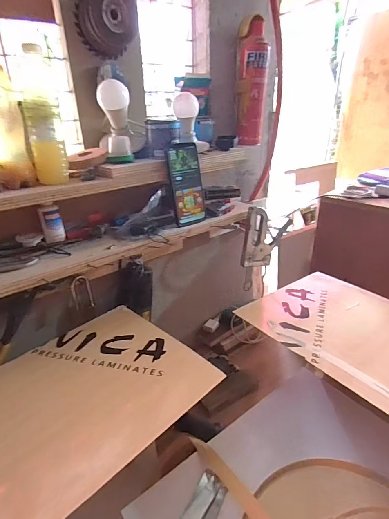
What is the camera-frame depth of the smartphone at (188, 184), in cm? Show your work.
Edges: (180, 143), (192, 224)
Actual size across the line of sight ≈ 17.3 cm
Size in the image = sqrt((192 - 180)^2 + (224 - 143)^2) = 82 px
Focal length ≈ 310 px
Distance = focal length * actual size / size in the image = 310 * 17.3 / 82 = 65.4 cm
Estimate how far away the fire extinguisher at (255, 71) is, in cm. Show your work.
Edges: (253, 14), (252, 146)
Actual size across the line of sight ≈ 34.5 cm
Size in the image = sqrt((253 - 252)^2 + (146 - 14)^2) = 132 px
Distance = focal length * actual size / size in the image = 310 * 34.5 / 132 = 81.0 cm
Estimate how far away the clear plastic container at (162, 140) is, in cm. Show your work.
Edges: (162, 118), (162, 158)
Actual size across the line of sight ≈ 8.4 cm
Size in the image = 158 - 118 = 40 px
Distance = focal length * actual size / size in the image = 310 * 8.4 / 40 = 65.1 cm
